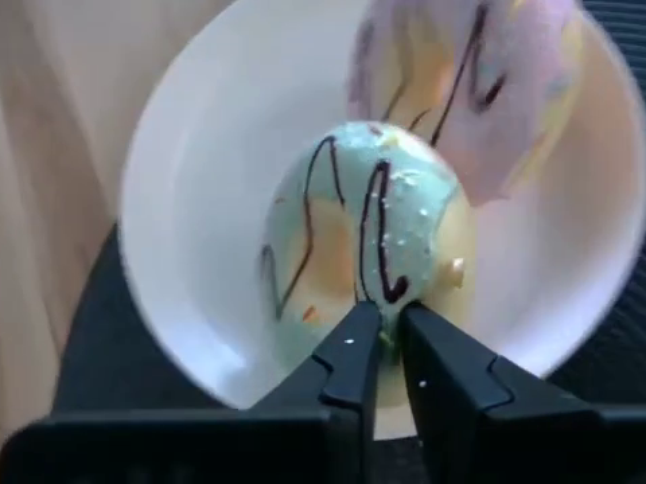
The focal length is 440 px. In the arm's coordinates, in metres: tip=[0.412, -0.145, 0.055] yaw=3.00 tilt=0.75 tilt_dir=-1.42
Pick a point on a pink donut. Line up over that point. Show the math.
Pink donut: pixel (467, 81)
Going straight down, the gripper lands at: (420, 344)
Offset right in the image: about 0.024 m
Offset up in the image: about 0.071 m
Image right, in the arm's axes = (cos(yaw), sin(yaw)) = (cos(3.00), sin(3.00)) = (-0.990, 0.141)
Image up, in the arm's axes = (-sin(yaw), cos(yaw)) = (-0.141, -0.990)
Move = offset right * image right + offset up * image up = 0.024 * (-0.990, 0.141) + 0.071 * (-0.141, -0.990) = (-0.034, -0.067) m
Goal = tip + move = (0.412, -0.145) + (-0.034, -0.067) = (0.378, -0.212) m
Length of the move = sqrt((-0.034)^2 + (-0.067)^2) = 0.075 m
Already lined up (within 0.02 m)? 0.075 >= 0.02, so no
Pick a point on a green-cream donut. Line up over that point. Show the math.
Green-cream donut: pixel (366, 230)
Going straight down, the gripper lands at: (420, 344)
Offset right in the image: about -0.005 m
Offset up in the image: about 0.021 m
Image right, in the arm's axes = (cos(yaw), sin(yaw)) = (cos(3.00), sin(3.00)) = (-0.990, 0.141)
Image up, in the arm's axes = (-sin(yaw), cos(yaw)) = (-0.141, -0.990)
Move = offset right * image right + offset up * image up = -0.005 * (-0.990, 0.141) + 0.021 * (-0.141, -0.990) = (0.002, -0.021) m
Goal = tip + move = (0.412, -0.145) + (0.002, -0.021) = (0.414, -0.166) m
Length of the move = sqrt(0.002^2 + (-0.021)^2) = 0.021 m
Already lined up (within 0.02 m)? 0.021 >= 0.02, so no
